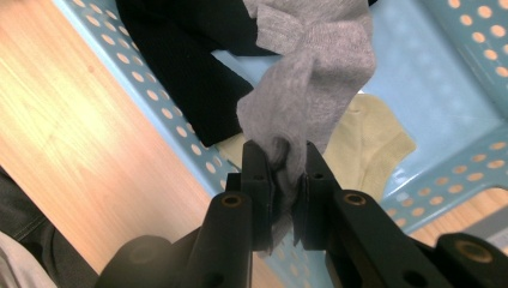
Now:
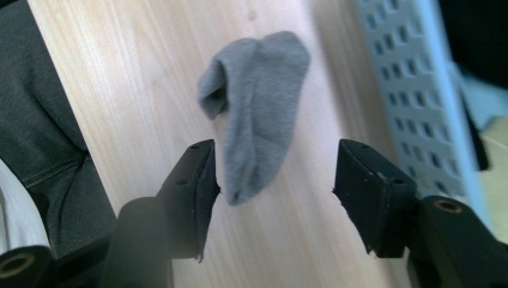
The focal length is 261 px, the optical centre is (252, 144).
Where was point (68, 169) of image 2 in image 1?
hidden
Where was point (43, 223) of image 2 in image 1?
[40, 264]
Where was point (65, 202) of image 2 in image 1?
[53, 242]
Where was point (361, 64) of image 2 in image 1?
hidden
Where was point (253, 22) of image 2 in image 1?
[92, 71]
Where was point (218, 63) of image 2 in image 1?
moved
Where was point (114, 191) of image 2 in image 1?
[56, 218]
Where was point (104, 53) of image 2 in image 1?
[12, 127]
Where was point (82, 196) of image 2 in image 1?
hidden
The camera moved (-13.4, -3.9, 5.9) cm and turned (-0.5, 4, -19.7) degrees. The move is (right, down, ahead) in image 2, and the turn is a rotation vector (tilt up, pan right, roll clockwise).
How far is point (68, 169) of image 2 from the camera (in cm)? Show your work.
In image 1: hidden, so can't triangulate
Depth by eye ≈ 32.2 cm
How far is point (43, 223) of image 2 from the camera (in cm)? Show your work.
In image 1: (40, 264)
Lens distortion: small
With the camera's turn undone = (40, 264) rotated by (0.5, -4, 19.7) degrees = (-22, 183)
Parallax in x = -22 - 43 = -65 px
Pixels from centre = -22 - 252 = -274 px
Depth = (focal length * move right - pixels from centre * move ahead) / parallax = (261 * (-13.4) - (-274) * 5.9) / (-65) = (-3497.4 - (-1616.6)) / (-65) = -1880.8 / (-65) = 28.9 cm
